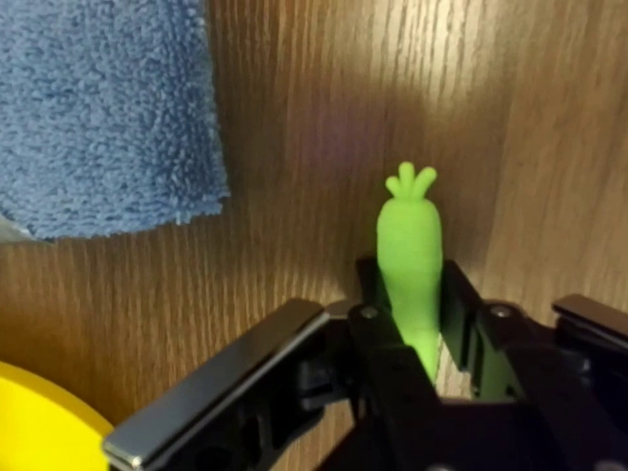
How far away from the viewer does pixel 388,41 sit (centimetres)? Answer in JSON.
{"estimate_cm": 15.1}

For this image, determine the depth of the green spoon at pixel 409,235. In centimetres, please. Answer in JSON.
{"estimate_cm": 15.2}

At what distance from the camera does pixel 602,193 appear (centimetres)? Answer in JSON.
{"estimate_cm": 16.5}

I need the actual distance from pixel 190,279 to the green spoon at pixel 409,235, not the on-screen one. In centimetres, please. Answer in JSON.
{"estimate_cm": 7.8}

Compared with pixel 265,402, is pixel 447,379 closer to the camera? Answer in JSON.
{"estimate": false}

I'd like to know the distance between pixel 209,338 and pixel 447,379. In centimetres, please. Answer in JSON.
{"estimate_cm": 9.1}

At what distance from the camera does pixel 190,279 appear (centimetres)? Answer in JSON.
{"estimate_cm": 17.1}

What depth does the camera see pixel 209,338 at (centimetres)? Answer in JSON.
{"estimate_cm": 17.6}

